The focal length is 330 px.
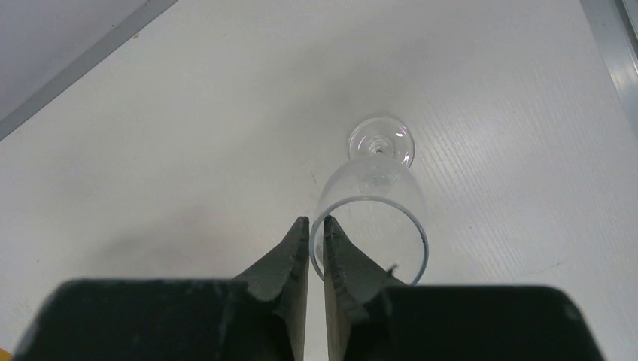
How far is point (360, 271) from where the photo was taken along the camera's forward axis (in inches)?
3.32

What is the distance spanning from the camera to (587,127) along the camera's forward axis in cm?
29.0

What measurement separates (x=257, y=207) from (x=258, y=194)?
1.7 centimetres

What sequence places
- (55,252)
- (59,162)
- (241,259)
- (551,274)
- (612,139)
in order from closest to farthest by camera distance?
(612,139)
(551,274)
(241,259)
(59,162)
(55,252)

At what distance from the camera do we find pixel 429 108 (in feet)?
1.052

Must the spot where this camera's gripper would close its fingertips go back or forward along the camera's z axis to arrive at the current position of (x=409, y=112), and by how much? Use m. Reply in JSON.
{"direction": "forward", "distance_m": 0.177}

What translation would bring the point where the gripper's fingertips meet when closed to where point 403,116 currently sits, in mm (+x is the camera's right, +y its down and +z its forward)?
(86, -86, 179)

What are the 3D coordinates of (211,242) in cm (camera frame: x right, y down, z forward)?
(-13.8, 7.6, 41.6)

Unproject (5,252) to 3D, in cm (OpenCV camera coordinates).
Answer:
(-50.8, 11.2, 52.1)

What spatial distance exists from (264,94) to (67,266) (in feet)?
1.366

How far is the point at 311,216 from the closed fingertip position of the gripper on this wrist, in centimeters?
22.5

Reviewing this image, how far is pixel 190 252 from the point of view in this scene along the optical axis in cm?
42.7

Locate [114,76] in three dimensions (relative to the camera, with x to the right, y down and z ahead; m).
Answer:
(-0.260, -0.136, 0.408)

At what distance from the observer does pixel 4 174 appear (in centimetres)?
49.0

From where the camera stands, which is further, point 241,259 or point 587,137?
point 241,259

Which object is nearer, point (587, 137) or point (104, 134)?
point (587, 137)

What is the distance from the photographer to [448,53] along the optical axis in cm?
30.7

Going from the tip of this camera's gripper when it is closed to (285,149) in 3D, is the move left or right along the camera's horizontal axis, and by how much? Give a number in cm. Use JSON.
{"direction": "left", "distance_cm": 3.7}

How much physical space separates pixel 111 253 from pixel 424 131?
45.3cm

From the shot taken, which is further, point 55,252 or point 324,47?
point 55,252

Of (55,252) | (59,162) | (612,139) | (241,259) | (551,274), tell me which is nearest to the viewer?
(612,139)

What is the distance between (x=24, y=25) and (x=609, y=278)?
68.0 cm

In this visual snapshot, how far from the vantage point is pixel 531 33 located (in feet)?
0.944

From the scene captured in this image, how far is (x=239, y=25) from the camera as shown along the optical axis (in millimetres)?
354

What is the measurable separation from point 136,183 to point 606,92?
20.56 inches

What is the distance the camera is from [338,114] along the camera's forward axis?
34.4cm

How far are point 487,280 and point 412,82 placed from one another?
220 millimetres
